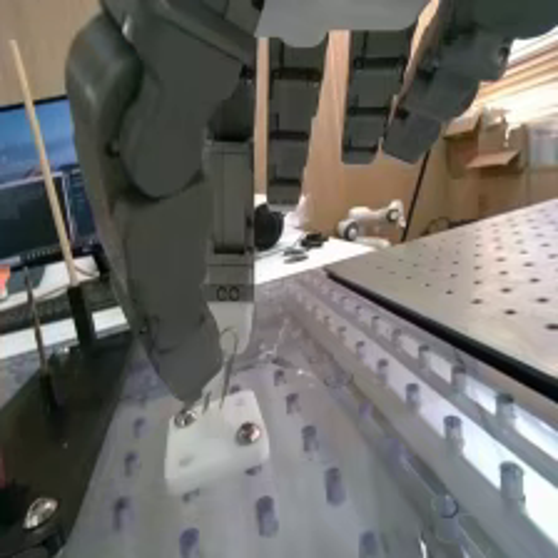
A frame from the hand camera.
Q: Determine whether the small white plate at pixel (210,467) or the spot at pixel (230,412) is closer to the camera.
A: the small white plate at pixel (210,467)
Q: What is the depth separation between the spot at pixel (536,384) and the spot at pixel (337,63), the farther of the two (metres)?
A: 2.533 meters
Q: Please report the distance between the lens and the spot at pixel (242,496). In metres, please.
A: 0.119 meters
